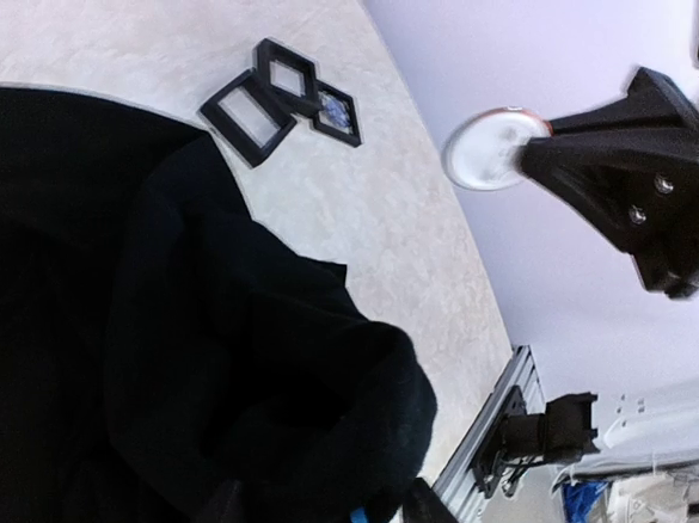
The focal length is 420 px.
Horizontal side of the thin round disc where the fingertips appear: left
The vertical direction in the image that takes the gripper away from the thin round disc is down.
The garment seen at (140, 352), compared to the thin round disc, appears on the left side in the image.
